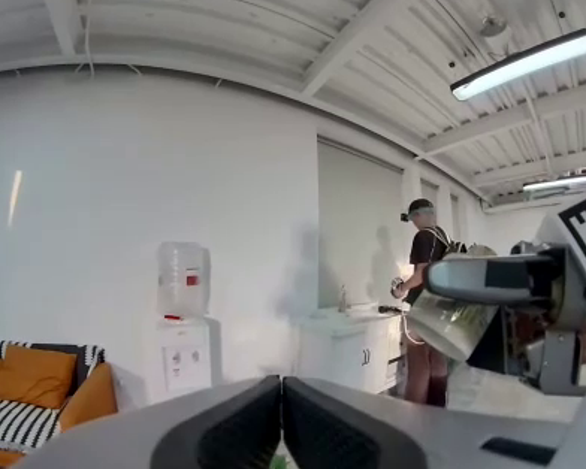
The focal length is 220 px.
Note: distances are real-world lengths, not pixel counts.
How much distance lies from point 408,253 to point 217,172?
8.742ft

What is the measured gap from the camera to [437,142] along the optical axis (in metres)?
2.826

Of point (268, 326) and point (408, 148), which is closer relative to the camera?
point (268, 326)

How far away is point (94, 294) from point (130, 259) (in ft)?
1.174

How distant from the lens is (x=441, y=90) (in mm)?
2012

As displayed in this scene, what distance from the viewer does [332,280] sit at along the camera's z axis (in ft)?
7.491

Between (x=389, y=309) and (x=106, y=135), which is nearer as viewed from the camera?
(x=106, y=135)

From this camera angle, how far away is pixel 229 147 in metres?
1.814

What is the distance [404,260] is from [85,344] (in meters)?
3.506

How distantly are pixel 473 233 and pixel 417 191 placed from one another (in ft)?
6.983

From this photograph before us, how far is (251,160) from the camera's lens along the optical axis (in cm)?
189.0

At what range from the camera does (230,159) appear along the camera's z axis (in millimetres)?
1806

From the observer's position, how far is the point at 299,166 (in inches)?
83.35

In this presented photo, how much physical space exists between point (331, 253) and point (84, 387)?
7.411 ft

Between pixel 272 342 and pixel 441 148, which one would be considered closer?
pixel 272 342

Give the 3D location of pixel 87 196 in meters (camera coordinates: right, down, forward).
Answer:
(-1.429, -0.316, 1.255)

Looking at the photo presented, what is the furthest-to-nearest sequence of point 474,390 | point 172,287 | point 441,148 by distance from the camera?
point 441,148, point 474,390, point 172,287

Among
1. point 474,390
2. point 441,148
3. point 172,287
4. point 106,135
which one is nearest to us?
point 172,287

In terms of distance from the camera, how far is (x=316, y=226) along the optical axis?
2.107 m

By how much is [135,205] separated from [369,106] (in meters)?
2.571

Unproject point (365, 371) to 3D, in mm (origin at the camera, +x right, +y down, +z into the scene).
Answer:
(585, 1059, 1537)

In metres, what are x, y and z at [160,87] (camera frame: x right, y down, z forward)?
(-1.082, -1.278, 1.601)

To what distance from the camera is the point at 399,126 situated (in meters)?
2.729
